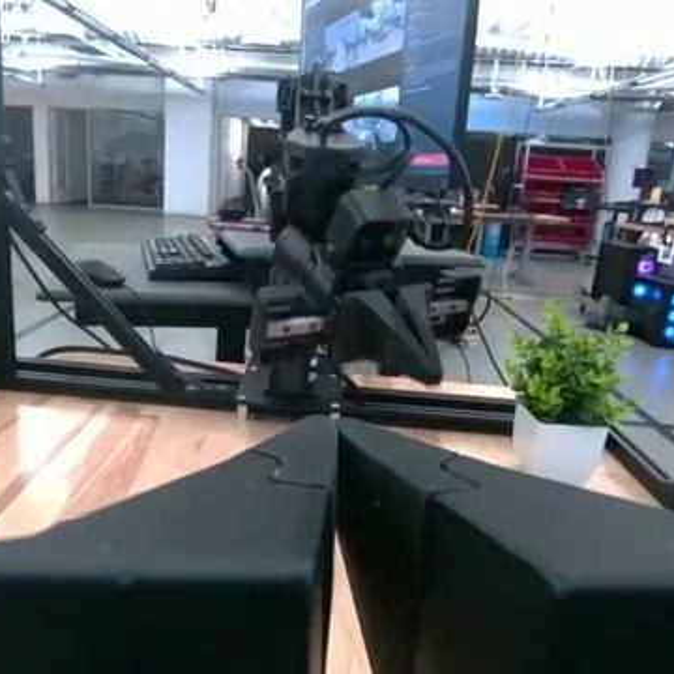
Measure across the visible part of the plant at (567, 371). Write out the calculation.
Physical size: about 9.2 cm
Edges: (565, 424), (570, 325)
Size in the image = sqrt((570 - 565)^2 + (424 - 325)^2) = 99 px
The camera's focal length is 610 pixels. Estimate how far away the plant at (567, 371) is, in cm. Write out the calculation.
Depth = focal length * physical size / size in the image = 610 * 9.2 / 99 = 56.7 cm
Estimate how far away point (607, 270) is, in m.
4.39
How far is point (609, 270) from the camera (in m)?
4.37
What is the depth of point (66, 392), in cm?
74.1
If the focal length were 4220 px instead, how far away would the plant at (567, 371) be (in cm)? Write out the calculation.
Depth = focal length * physical size / size in the image = 4220 * 9.2 / 99 = 392.2 cm
